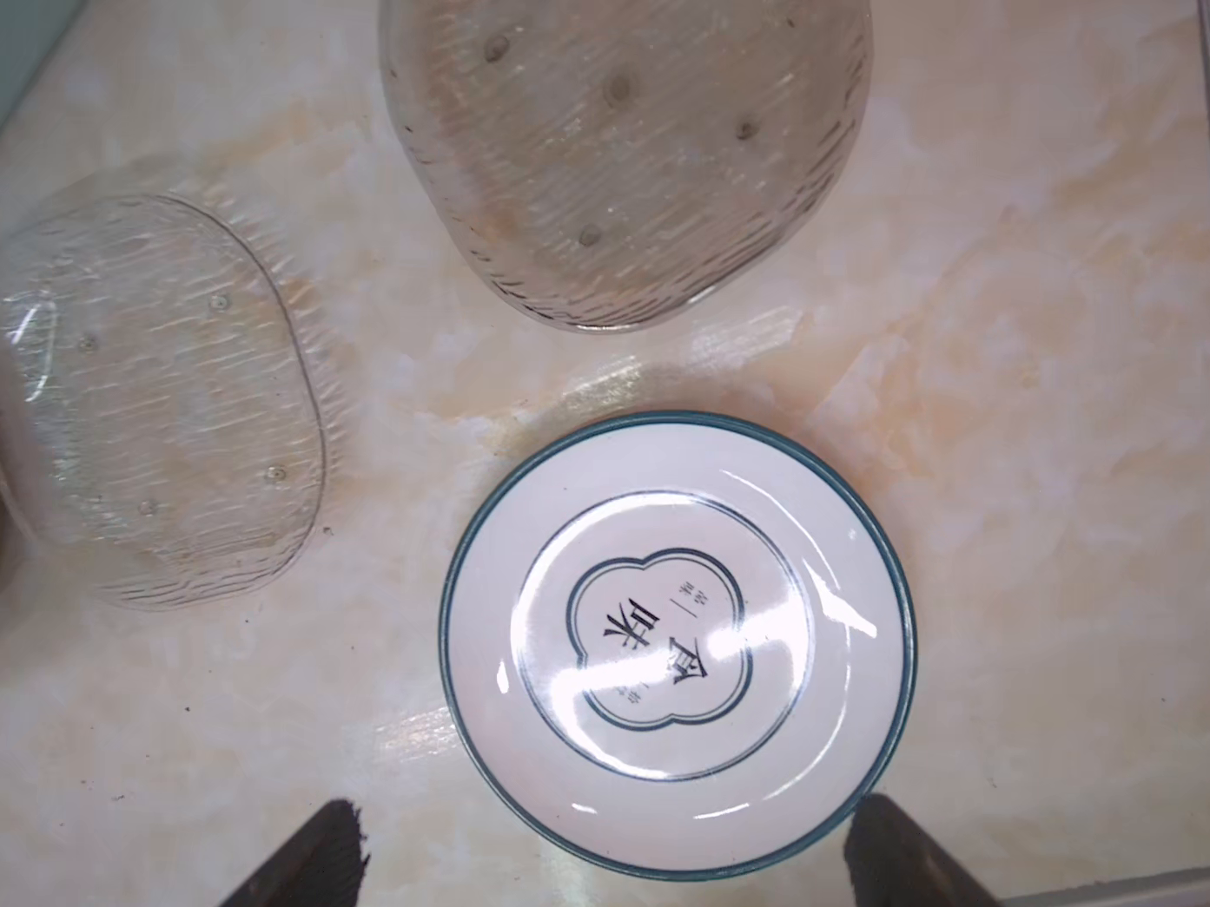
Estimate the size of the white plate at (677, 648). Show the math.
Actual size ≈ 18.3 cm
Edge pixels: (572, 434), (784, 857)
Apparent size = √((784 - 572)² + (857 - 434)²) = 473 px
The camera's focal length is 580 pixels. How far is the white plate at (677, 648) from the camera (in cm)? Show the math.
Distance from the camera = focal length × actual size / apparent size = 580 × 18.3 / 473 = 22.4 cm
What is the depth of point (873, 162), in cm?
19.6
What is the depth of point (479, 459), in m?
0.234
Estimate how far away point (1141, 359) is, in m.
0.200
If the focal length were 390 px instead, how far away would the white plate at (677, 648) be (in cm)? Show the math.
Distance from the camera = focal length × actual size / apparent size = 390 × 18.3 / 473 = 15.1 cm
